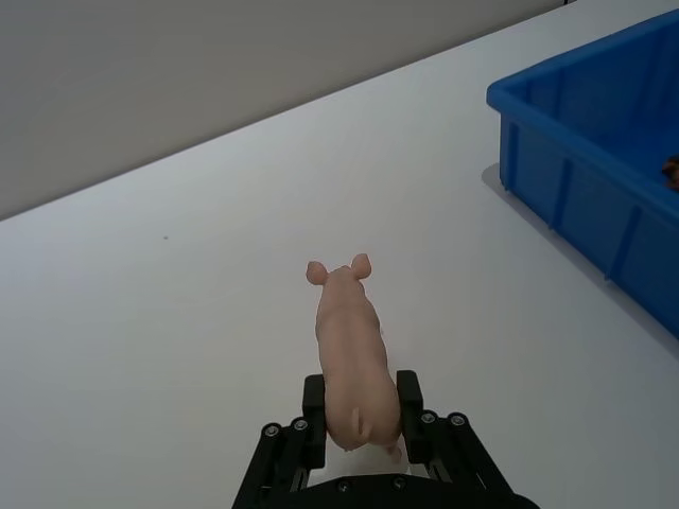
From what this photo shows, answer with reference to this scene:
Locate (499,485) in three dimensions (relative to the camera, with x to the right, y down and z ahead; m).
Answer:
(0.046, 0.069, 0.121)

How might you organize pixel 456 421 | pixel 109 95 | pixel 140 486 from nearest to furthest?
pixel 456 421, pixel 140 486, pixel 109 95

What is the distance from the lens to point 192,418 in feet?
0.689

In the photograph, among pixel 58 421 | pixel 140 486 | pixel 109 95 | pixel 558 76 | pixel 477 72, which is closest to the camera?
pixel 140 486

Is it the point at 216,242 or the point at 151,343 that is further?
the point at 216,242

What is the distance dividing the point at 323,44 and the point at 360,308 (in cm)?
33.3

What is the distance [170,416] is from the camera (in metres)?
0.212

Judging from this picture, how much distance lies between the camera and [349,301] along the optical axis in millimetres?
176

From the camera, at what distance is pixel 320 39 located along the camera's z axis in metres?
0.413

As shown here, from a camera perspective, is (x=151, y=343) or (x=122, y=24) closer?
(x=151, y=343)

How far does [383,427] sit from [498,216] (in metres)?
0.175

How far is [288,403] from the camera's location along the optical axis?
20.8 cm

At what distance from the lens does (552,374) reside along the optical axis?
0.201 meters

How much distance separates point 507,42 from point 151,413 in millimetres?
464

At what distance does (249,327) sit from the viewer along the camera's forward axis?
241mm

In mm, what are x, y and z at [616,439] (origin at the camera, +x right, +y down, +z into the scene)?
(118, 82, 178)

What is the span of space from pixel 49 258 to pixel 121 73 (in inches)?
6.78

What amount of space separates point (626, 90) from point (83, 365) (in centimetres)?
38.4

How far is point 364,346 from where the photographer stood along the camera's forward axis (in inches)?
6.41

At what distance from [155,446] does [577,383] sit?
0.205m

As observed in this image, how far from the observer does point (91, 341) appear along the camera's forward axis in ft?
0.824

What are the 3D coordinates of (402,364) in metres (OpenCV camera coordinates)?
(0.032, 0.060, 0.215)
